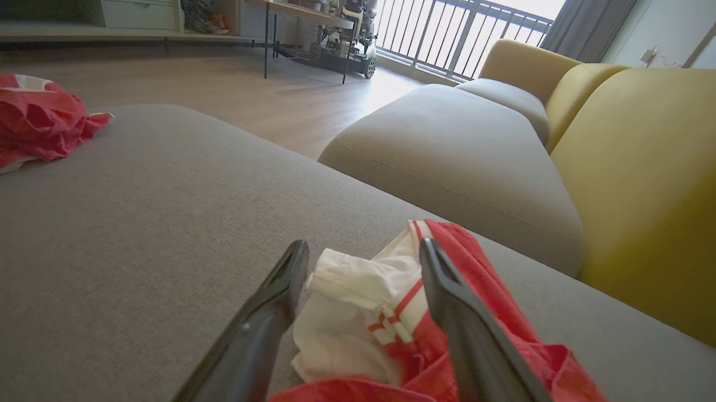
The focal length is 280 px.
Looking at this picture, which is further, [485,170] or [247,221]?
[485,170]

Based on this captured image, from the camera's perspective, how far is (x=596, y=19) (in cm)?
202.8

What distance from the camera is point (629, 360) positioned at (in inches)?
8.86

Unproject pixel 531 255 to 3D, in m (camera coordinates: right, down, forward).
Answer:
(0.295, 0.098, 0.465)

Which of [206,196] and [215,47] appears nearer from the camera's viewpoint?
[206,196]

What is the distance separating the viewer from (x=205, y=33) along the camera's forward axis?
1.84 m

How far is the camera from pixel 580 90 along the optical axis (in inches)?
47.07

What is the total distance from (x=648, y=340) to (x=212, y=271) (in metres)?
0.40

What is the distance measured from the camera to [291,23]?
240.4 centimetres

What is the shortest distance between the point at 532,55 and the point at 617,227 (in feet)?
5.98

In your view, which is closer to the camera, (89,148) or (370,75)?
(89,148)

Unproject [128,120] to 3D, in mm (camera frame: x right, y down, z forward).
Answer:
(-310, -107, 365)

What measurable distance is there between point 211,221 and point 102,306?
95 millimetres

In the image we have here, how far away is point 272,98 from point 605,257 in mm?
1560

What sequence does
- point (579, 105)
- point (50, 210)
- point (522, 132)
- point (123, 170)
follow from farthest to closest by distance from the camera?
point (579, 105)
point (522, 132)
point (123, 170)
point (50, 210)

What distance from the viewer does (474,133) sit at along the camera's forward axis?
74.1 centimetres

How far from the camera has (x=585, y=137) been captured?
2.918ft

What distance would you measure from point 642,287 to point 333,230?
18.13 inches

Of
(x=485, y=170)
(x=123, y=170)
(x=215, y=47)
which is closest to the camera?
(x=123, y=170)

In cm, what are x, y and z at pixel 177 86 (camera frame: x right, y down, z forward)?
(-93.0, -58.2, 140.1)

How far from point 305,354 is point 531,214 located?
46.8cm

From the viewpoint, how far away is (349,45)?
2271 millimetres

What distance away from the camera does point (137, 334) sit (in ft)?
0.51
